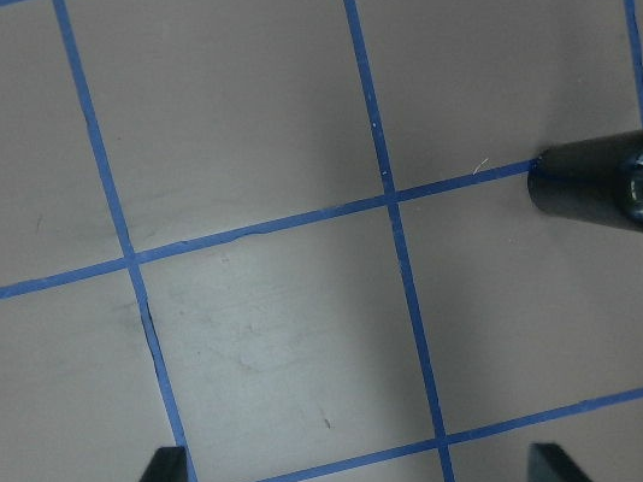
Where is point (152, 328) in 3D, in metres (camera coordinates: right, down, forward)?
(-0.155, 0.080, 0.506)

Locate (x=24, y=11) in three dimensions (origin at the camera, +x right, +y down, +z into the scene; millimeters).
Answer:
(-252, -195, 471)

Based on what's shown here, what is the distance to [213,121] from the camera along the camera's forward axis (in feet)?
1.607

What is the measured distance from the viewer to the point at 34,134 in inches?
18.98

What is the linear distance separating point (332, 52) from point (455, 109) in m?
0.120

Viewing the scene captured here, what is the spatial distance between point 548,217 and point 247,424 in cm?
34.0

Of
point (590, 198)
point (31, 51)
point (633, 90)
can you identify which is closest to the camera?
point (590, 198)

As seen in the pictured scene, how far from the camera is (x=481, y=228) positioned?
514 mm

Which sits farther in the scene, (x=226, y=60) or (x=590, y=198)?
(x=226, y=60)

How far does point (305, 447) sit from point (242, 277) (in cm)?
17.4

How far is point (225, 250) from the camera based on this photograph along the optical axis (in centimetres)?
50.2

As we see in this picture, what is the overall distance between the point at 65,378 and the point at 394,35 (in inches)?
16.86

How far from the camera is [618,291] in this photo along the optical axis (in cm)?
52.7

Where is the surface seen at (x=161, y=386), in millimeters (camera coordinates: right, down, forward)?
(-148, 135, 512)

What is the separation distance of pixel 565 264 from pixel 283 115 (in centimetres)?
29.4

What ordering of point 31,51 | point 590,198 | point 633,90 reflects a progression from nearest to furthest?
1. point 590,198
2. point 31,51
3. point 633,90

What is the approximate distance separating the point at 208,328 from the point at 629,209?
0.350 m

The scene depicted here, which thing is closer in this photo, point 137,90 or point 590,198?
point 590,198

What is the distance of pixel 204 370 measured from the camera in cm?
51.3

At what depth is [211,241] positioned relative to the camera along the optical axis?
0.501 metres

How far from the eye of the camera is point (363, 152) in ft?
1.642

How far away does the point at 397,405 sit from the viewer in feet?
1.730
